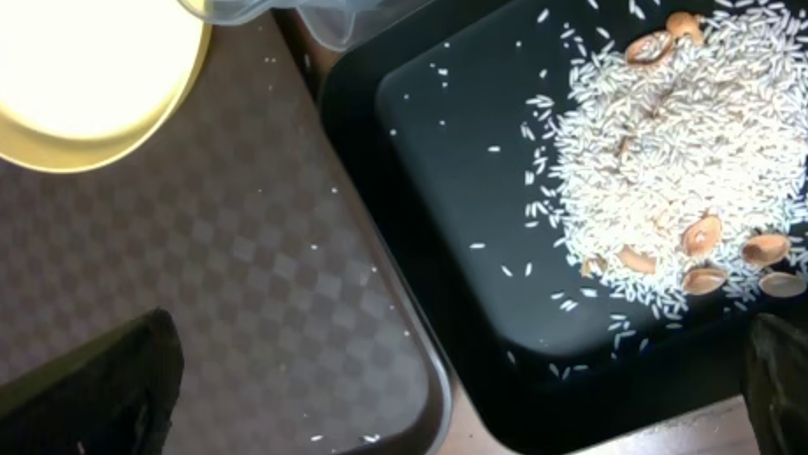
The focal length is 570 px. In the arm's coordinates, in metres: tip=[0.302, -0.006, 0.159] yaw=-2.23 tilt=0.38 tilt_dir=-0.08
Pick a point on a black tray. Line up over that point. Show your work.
Black tray: pixel (445, 194)
Spot straight below the gripper: (534, 193)
Offset right in the image ≈ -0.041 m
Offset up in the image ≈ -0.003 m
Image right, in the arm's axes = (cos(yaw), sin(yaw)) = (cos(-2.23), sin(-2.23)) = (-0.612, -0.790)
Image up, in the arm's axes = (-sin(yaw), cos(yaw)) = (0.790, -0.612)
Move = offset right × image right + offset up × image up = -0.041 × (-0.612, -0.790) + (-0.003) × (0.790, -0.612) = (0.023, 0.034) m
New position = tip + move = (0.302, -0.006) + (0.023, 0.034) = (0.325, 0.028) m
Distance to move = √(0.023² + 0.034²) = 0.041 m
Lined up to begin with (within 0.02 m)? 0.041 ≥ 0.02, so no
